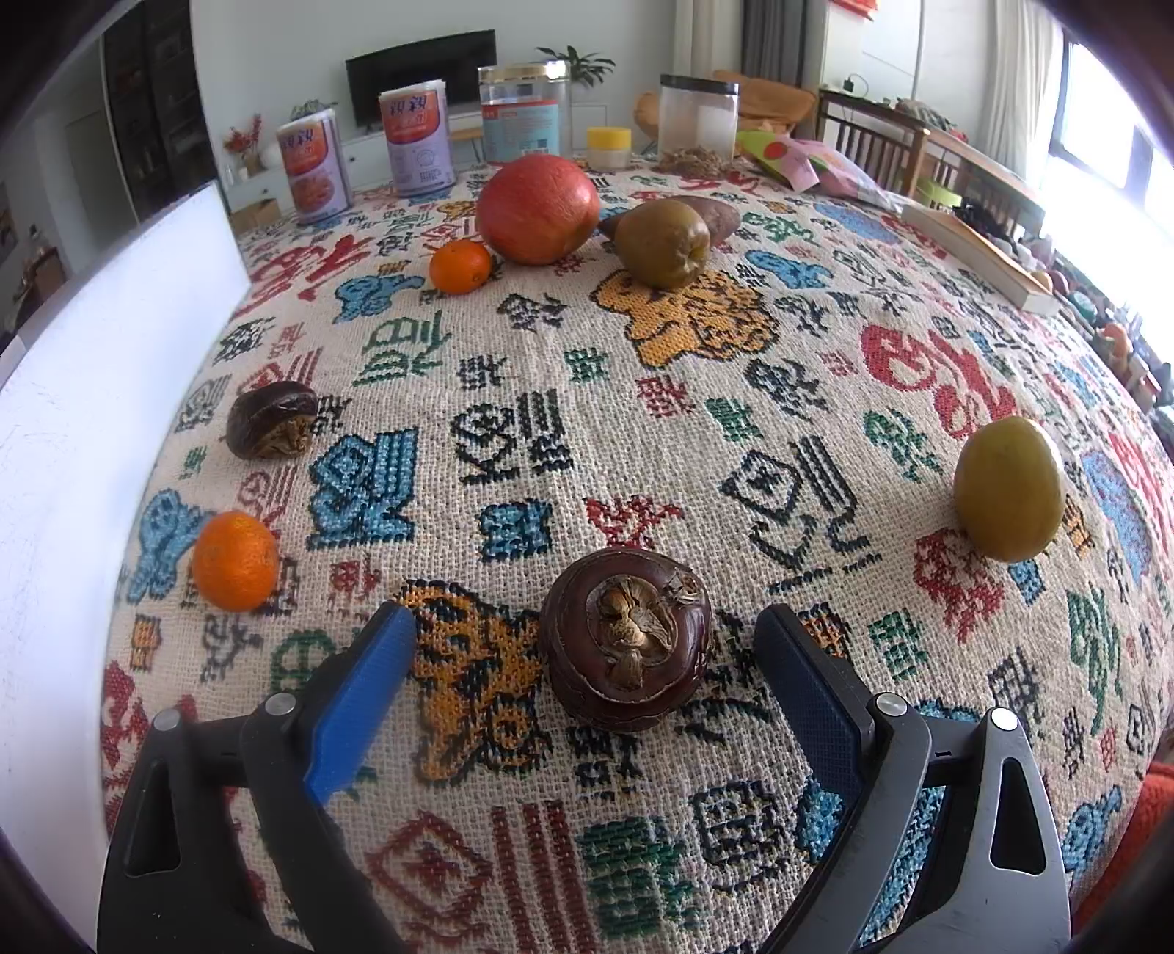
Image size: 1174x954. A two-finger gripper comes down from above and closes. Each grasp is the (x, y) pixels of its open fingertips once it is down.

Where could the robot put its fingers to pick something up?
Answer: [[220, 456], [318, 462]]

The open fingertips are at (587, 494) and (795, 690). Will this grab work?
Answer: No

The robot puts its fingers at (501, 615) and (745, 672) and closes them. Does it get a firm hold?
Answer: Yes

